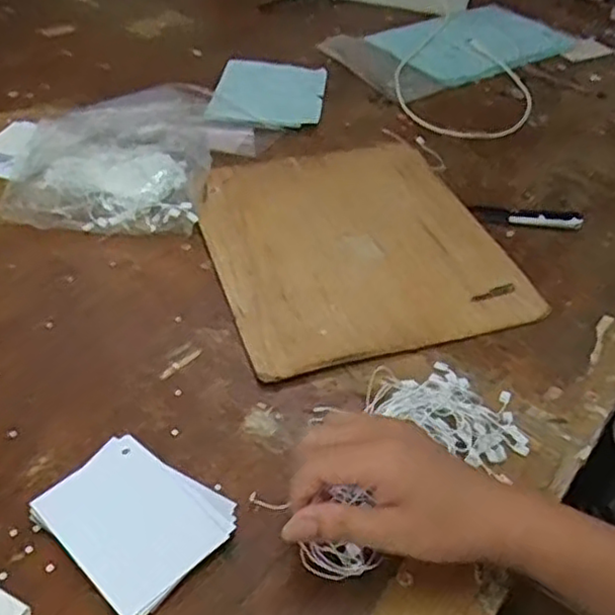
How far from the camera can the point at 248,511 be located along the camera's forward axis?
1.367 ft

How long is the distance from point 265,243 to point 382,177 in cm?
14.8

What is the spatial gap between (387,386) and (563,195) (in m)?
0.31

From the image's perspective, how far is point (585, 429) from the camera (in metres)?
0.48

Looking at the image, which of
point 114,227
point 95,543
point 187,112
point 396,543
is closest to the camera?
point 396,543

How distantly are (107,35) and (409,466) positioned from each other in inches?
29.06

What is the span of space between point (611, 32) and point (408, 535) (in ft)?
2.83

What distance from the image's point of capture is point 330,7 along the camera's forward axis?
97.5 cm

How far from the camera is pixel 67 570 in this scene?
0.39 m

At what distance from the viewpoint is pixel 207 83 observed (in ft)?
2.63

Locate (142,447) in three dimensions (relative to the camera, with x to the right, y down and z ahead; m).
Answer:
(-0.105, 0.089, 0.439)

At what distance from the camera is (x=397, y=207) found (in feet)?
2.10

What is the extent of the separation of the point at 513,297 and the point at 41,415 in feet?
1.21

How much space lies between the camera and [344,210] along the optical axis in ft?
2.10

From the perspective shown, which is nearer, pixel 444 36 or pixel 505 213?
pixel 505 213

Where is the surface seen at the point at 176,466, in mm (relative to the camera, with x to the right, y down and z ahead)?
(-83, 101, 441)

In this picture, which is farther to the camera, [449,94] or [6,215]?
[449,94]

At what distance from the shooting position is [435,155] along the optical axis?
2.375 feet

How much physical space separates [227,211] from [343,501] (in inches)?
13.75

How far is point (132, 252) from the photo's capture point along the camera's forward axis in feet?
1.95

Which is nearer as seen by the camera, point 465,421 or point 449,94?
point 465,421

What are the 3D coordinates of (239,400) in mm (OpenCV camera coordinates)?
(-48, 65, 484)

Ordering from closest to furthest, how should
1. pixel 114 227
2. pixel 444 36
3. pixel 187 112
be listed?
pixel 114 227 → pixel 187 112 → pixel 444 36
